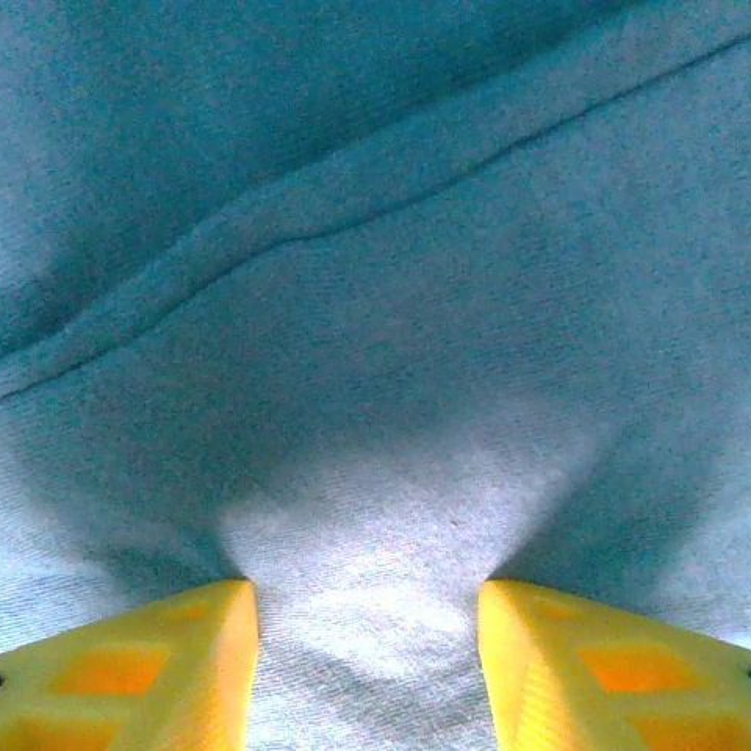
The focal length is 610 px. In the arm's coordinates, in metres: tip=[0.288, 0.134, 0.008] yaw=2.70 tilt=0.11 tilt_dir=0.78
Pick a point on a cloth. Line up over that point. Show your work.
Cloth: pixel (363, 312)
Going straight down, the gripper lands at: (369, 607)
Gap right in the image ≈ 0.000 m
Gap up in the image ≈ 0.050 m
Image right, in the arm's axes = (cos(yaw), sin(yaw)) = (cos(2.70), sin(2.70)) = (-0.904, 0.427)
Image up, in the arm's axes = (-sin(yaw), cos(yaw)) = (-0.427, -0.904)
Move = gap right × image right + gap up × image up = 0.000 × (-0.904, 0.427) + 0.050 × (-0.427, -0.904) = (-0.021, -0.045) m
Target = tip + move = (0.288, 0.134) + (-0.021, -0.045) = (0.267, 0.089) m
Length of the move = √((-0.021)² + (-0.045)²) = 0.050 m
Lined up to begin with (within 0.02 m)? 0.050 ≥ 0.02, so no
